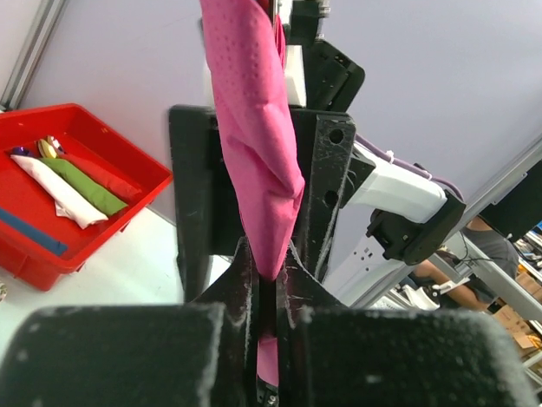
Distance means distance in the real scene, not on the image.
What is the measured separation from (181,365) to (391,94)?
2.721 feet

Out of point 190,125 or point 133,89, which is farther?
point 133,89

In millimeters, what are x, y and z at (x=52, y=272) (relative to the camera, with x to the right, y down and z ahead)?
(-302, 95, 465)

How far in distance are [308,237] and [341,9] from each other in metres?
0.685

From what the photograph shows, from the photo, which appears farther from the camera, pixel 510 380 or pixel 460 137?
pixel 460 137

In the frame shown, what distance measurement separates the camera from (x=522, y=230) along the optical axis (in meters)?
0.919

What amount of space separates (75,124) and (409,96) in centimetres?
78.6

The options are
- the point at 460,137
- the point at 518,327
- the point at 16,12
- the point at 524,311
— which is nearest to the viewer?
the point at 16,12

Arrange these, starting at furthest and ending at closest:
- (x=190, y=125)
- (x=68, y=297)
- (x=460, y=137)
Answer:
(x=460, y=137), (x=68, y=297), (x=190, y=125)

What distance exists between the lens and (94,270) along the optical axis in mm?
571

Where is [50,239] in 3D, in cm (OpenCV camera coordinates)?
(-34.0, 5.5, 51.9)

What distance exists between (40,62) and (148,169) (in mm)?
335

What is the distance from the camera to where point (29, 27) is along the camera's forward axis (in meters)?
0.715

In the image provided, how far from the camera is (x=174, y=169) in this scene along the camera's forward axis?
181 millimetres

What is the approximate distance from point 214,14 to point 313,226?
0.398 ft

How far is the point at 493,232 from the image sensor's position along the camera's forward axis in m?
1.034

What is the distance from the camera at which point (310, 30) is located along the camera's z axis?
231 millimetres

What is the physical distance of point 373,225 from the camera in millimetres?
536

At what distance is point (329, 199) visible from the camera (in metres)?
0.184

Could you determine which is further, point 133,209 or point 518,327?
point 518,327

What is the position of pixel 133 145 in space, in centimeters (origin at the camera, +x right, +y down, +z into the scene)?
(-33.6, -14.1, 82.4)

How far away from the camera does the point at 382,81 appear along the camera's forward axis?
2.477 feet

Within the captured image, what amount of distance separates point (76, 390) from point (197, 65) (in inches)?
32.28
